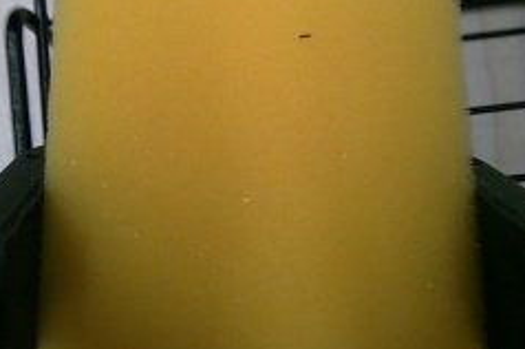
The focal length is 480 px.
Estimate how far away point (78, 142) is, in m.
0.068
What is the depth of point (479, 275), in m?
0.068
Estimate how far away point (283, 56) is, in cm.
6.8
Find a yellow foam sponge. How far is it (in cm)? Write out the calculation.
Position in the image: (259, 250)
Edges: (49, 146), (466, 146)
Size in pixels = 466 - 49 = 417 px
Physical size: about 6.0 cm
Depth = focal length * physical size / size in pixels = 480 * 6.0 / 417 = 6.9 cm
